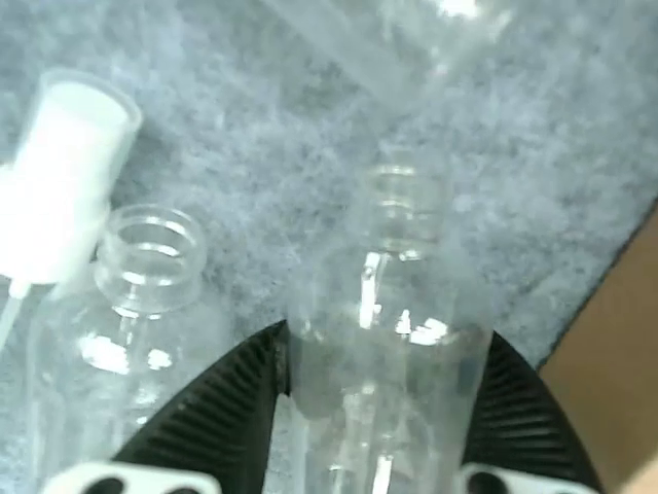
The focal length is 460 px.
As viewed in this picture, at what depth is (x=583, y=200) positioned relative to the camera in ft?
0.327

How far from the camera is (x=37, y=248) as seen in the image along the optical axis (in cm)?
9.3

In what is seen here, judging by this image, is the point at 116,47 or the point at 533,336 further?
the point at 533,336

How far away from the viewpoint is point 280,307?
4.66 inches

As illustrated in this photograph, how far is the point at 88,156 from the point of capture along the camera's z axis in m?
0.089

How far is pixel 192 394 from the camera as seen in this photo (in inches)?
3.68

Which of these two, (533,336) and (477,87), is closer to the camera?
(477,87)

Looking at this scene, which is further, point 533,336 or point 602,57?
point 533,336

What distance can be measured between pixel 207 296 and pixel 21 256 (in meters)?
0.041

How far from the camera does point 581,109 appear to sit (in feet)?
0.298

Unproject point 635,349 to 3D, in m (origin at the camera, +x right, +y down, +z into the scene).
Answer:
(0.058, 0.020, 0.092)

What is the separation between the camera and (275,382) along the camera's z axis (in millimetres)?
107

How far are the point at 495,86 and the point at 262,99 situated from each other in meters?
0.046

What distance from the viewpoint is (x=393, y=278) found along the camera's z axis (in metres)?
0.104

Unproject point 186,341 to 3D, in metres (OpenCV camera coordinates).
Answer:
(-0.039, 0.024, 0.118)

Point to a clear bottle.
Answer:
[396,256]

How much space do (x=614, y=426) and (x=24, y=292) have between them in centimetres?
14.4

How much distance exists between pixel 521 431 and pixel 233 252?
72mm
